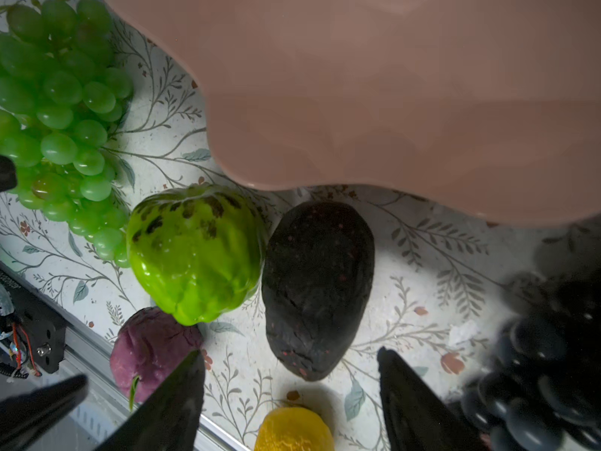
**the depth at pixel (405, 420)?**
Estimated at 8 cm.

**What's the distance between pixel (440, 418) and the avocado @ (319, 289)?**
Looks like 5 cm.

**Tell me if pixel (33, 110) is beyond 30 cm from the camera. Write 1 for yes and 0 for no.**
0

**Give me the range from the camera to pixel (68, 106).**
Somewhere near 16 cm.

